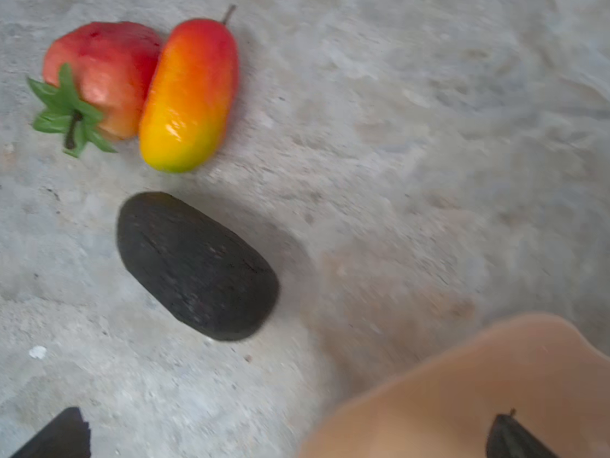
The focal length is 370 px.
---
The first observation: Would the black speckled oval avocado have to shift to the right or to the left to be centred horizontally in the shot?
Right
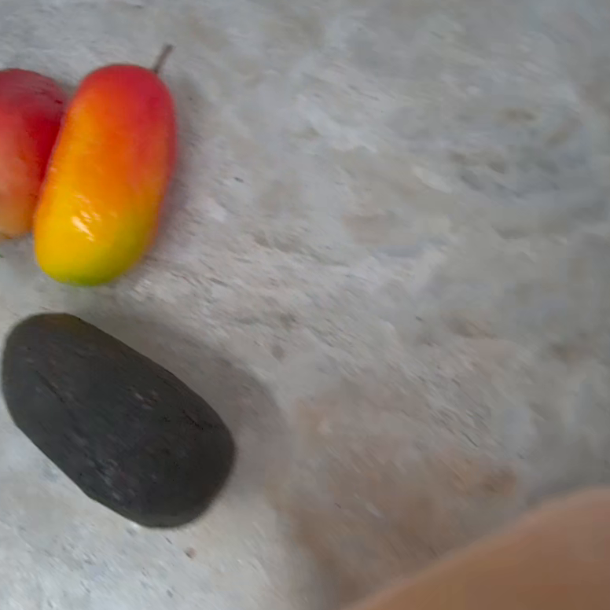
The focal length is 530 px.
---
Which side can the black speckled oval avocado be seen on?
Left
